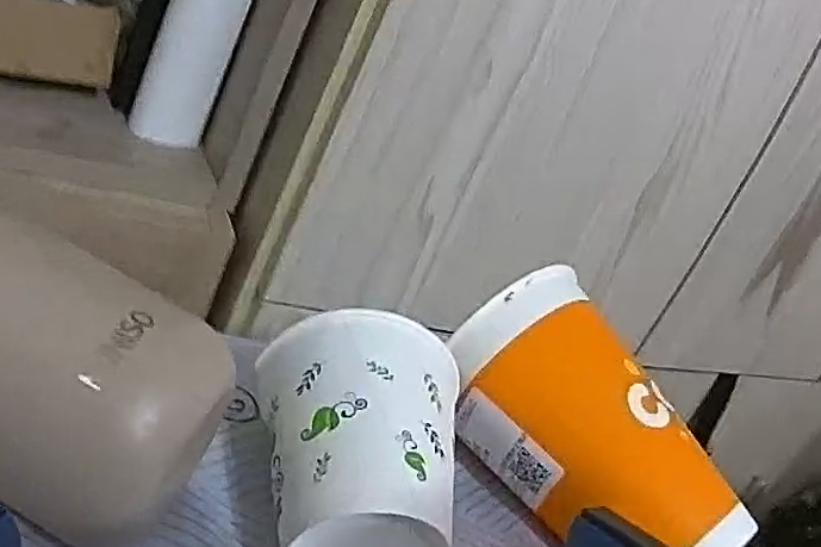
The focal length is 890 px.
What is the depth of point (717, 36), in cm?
59.1
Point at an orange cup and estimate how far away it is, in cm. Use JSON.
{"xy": [561, 408], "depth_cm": 31.7}
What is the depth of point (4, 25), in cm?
63.8
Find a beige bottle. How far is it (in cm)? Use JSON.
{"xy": [38, 371], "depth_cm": 21.7}
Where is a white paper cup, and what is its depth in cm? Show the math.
Location: (356, 386)
Endpoints: (270, 469), (452, 444)
Apparent span = √((452 - 270)² + (469 - 444)²) = 184 px
True span ≈ 5.7 cm
Depth = focal length × true span / apparent span = 890 × 5.7 / 184 = 27.6 cm
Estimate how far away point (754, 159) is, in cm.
67.4
